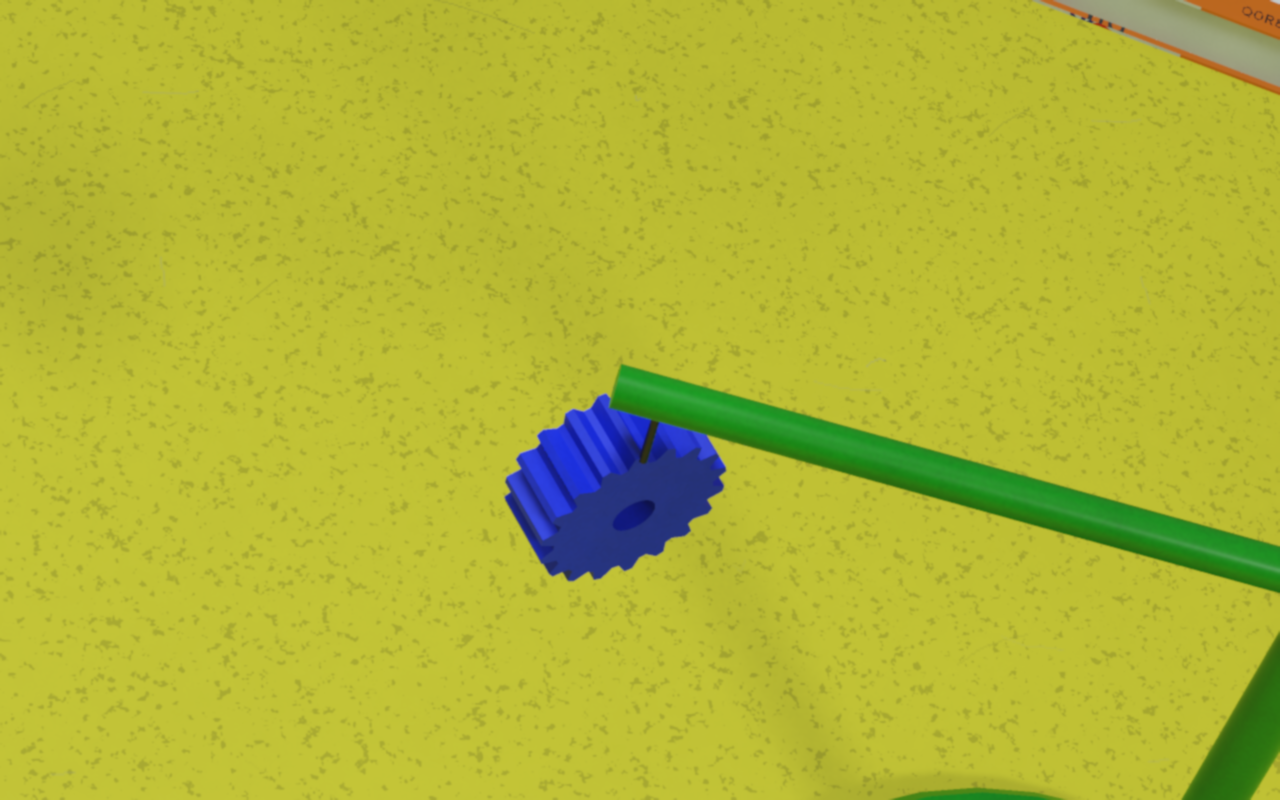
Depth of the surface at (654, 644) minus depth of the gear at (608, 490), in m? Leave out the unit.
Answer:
0.205
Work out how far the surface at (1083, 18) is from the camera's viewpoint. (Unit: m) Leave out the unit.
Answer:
0.952
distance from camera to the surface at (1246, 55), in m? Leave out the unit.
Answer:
0.945
